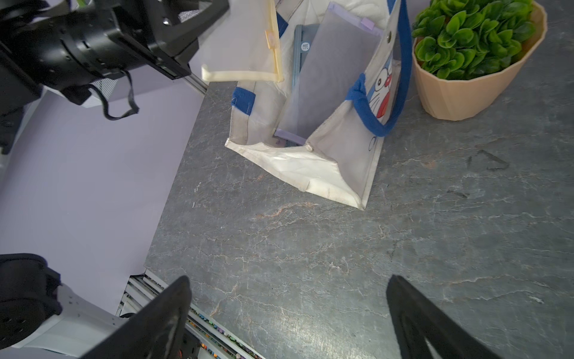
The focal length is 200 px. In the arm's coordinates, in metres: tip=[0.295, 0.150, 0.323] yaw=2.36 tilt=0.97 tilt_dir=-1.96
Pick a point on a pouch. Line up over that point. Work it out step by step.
Pouch: at (242, 46)
Spot straight below the gripper: (377, 274)
Offset right in the picture ≈ -0.064 m
Offset up in the picture ≈ 0.210 m
Picture right, in the arm's axes = (cos(yaw), sin(yaw)) = (cos(2.36), sin(2.36)) = (-0.710, 0.704)
Picture up, in the arm's axes = (-sin(yaw), cos(yaw)) = (-0.704, -0.710)
Move = offset right × picture right + offset up × picture up = -0.064 × (-0.710, 0.704) + 0.210 × (-0.704, -0.710) = (-0.102, -0.194) m
Goal = tip + move = (0.295, 0.150) + (-0.102, -0.194) = (0.193, -0.044) m
Length of the move = √((-0.102)² + (-0.194)²) = 0.219 m
Already lined up (within 0.02 m)? 0.219 ≥ 0.02, so no
